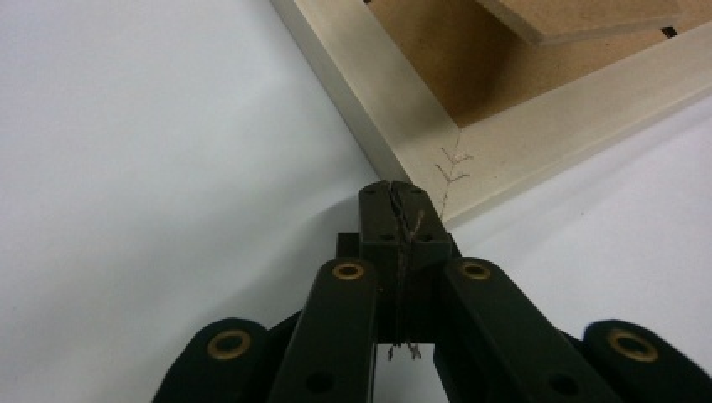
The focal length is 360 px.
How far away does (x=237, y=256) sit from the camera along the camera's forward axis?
0.139 metres

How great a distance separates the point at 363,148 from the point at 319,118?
0.092 feet

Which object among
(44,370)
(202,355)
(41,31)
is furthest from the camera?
(41,31)

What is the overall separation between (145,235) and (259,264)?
0.045 meters

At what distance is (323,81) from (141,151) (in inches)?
3.29

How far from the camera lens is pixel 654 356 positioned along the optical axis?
53 millimetres

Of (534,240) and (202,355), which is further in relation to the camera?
(534,240)

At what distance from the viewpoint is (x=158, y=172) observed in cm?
15.0

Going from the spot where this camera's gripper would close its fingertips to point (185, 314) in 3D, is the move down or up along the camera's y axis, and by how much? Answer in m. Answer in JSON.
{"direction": "down", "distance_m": 0.034}

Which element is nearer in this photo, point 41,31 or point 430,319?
point 430,319

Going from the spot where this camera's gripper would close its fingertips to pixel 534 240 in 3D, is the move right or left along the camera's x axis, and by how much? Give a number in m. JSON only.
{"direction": "right", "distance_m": 0.063}

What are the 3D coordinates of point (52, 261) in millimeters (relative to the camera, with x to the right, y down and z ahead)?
(-110, 22, 132)

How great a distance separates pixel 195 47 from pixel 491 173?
5.89 inches

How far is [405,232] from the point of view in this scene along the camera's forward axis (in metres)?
0.085

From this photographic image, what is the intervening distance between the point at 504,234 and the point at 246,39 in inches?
5.96

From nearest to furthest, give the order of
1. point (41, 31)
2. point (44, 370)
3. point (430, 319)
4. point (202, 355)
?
point (202, 355) < point (430, 319) < point (44, 370) < point (41, 31)

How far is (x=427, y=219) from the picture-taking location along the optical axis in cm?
8.8

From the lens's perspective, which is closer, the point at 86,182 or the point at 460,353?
the point at 460,353

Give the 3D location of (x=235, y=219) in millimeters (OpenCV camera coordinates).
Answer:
(-47, 7, 145)

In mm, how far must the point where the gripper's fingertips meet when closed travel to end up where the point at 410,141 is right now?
31

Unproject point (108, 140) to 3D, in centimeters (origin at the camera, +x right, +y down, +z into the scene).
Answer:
(-10.4, -2.6, 15.3)

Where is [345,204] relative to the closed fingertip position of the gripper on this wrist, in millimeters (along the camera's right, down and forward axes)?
(-14, -5, 36)

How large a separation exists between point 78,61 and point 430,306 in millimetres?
189

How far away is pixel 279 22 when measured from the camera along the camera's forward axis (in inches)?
7.35

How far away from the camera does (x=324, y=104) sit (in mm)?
165

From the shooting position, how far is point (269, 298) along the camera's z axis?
0.134m

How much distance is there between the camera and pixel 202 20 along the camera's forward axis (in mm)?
183
